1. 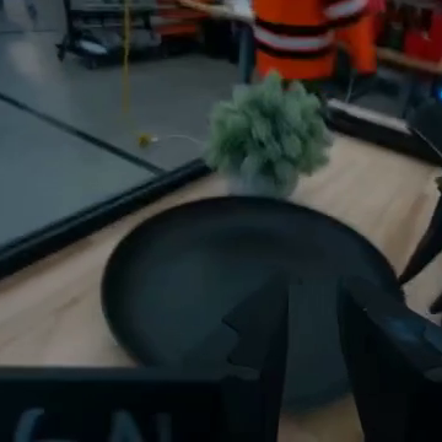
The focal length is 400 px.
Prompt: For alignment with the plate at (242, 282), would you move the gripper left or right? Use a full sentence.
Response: For alignment with the plate at (242, 282), the direction of travel is left.

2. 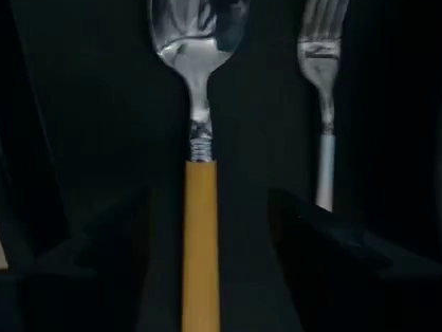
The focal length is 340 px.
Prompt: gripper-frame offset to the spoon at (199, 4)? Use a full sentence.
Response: Along the gripper's own axes, the spoon at (199, 4) is offset from the fingertips by 0.4 cm left, 6.1 cm up and 5.3 cm forward.

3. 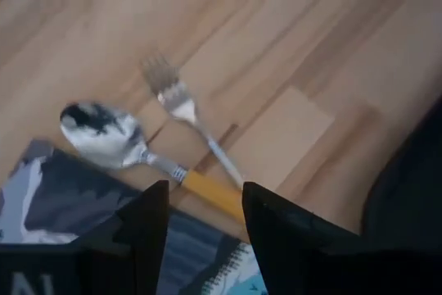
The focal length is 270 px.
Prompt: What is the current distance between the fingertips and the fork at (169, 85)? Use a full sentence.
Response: Right now, the fork at (169, 85) is 11.4 cm from the gripper tips.

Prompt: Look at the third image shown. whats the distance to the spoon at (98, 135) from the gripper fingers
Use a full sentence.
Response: From the end effector fingertips to the spoon at (98, 135) it is 10.9 cm.

